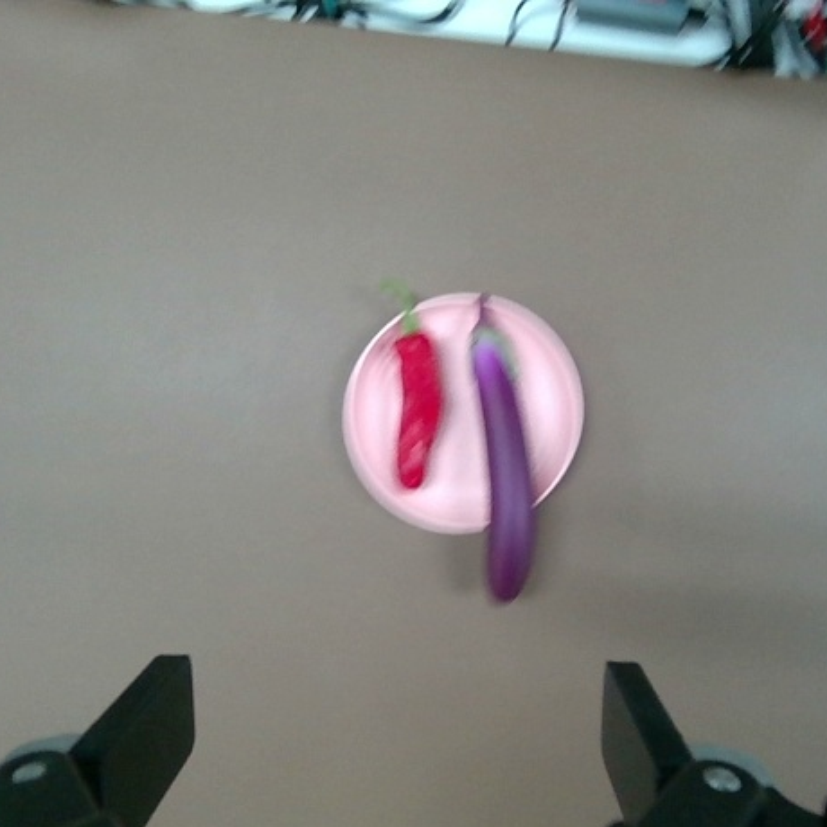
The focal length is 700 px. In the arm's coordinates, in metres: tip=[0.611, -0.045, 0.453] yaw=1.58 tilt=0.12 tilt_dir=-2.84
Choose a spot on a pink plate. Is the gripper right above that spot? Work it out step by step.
Pink plate: pixel (450, 504)
Going straight down, the gripper lands at: (450, 526)
Error right in the picture ≈ -0.001 m
Error up in the picture ≈ 0.019 m
Picture right, in the arm's axes = (cos(yaw), sin(yaw)) = (cos(1.58), sin(1.58)) = (-0.009, 1.000)
Picture up, in the arm's axes = (-sin(yaw), cos(yaw)) = (-1.000, -0.009)
Move = error right * picture right + error up * picture up = -0.001 * (-0.009, 1.000) + 0.019 * (-1.000, -0.009) = (-0.019, -0.001) m
New position = tip + move = (0.611, -0.045) + (-0.019, -0.001) = (0.592, -0.046) m
Length of the move = sqrt((-0.019)^2 + (-0.001)^2) = 0.019 m
Lined up (within 0.02 m)? 0.019 < 0.02, so yes
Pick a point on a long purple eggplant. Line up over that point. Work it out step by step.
Long purple eggplant: pixel (511, 477)
Going straight down, the gripper lands at: (450, 526)
Error right in the picture ≈ 0.049 m
Error up in the picture ≈ 0.043 m
Picture right, in the arm's axes = (cos(yaw), sin(yaw)) = (cos(1.58), sin(1.58)) = (-0.009, 1.000)
Picture up, in the arm's axes = (-sin(yaw), cos(yaw)) = (-1.000, -0.009)
Move = error right * picture right + error up * picture up = 0.049 * (-0.009, 1.000) + 0.043 * (-1.000, -0.009) = (-0.043, 0.049) m
New position = tip + move = (0.611, -0.045) + (-0.043, 0.049) = (0.568, 0.004) m
Length of the move = sqrt((-0.043)^2 + 0.049^2) = 0.065 m
Lined up to begin with (within 0.02 m)? 0.065 >= 0.02, so no
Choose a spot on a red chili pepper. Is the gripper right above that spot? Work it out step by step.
Red chili pepper: pixel (423, 400)
Going straight down, the gripper lands at: (450, 526)
Error right in the picture ≈ -0.020 m
Error up in the picture ≈ 0.107 m
Picture right, in the arm's axes = (cos(yaw), sin(yaw)) = (cos(1.58), sin(1.58)) = (-0.009, 1.000)
Picture up, in the arm's axes = (-sin(yaw), cos(yaw)) = (-1.000, -0.009)
Move = error right * picture right + error up * picture up = -0.020 * (-0.009, 1.000) + 0.107 * (-1.000, -0.009) = (-0.107, -0.021) m
New position = tip + move = (0.611, -0.045) + (-0.107, -0.021) = (0.504, -0.066) m
Length of the move = sqrt((-0.107)^2 + (-0.021)^2) = 0.109 m
Lined up (within 0.02 m)? 0.109 >= 0.02, so no
